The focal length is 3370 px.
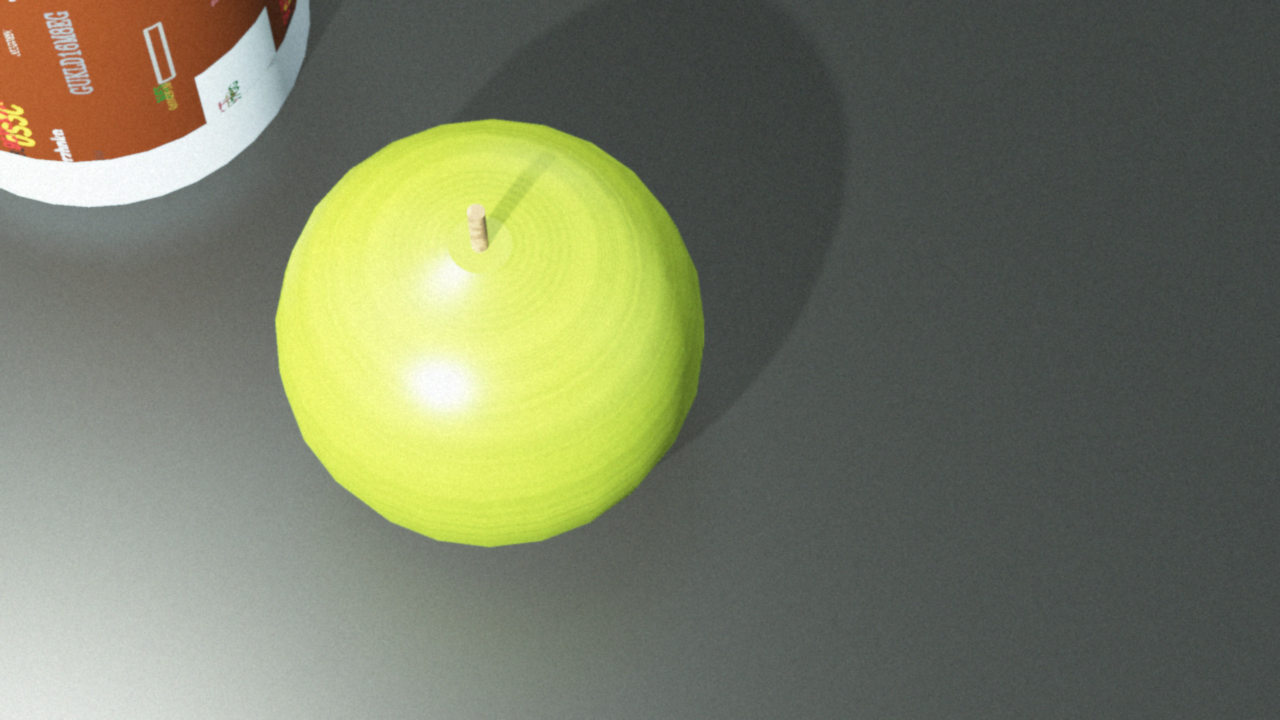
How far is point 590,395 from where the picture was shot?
1.550 feet

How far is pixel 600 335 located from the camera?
0.472 metres

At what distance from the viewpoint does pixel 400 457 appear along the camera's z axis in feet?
1.560

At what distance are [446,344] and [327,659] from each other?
6.5cm

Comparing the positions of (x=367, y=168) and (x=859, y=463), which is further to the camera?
(x=859, y=463)

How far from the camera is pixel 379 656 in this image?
508 mm

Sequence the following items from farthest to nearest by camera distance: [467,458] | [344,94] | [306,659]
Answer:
[344,94]
[306,659]
[467,458]

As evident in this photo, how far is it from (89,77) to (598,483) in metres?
0.099

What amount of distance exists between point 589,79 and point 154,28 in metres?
0.082

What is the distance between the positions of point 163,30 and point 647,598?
11.2cm

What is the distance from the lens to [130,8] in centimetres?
49.0

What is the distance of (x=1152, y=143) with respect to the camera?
0.543 m

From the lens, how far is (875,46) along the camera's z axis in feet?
1.807

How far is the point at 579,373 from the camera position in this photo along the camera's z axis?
47.1 centimetres

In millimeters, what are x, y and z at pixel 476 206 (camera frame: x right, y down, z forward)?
(-22, -21, 463)

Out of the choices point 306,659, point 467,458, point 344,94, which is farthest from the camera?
point 344,94

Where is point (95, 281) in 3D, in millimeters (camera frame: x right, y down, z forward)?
(-86, -12, 535)

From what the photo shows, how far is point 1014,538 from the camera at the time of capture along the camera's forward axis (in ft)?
1.689

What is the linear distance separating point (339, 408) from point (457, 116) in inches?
3.31

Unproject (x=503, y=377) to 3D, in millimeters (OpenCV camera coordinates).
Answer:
(-19, 2, 468)

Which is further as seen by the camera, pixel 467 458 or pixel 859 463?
pixel 859 463
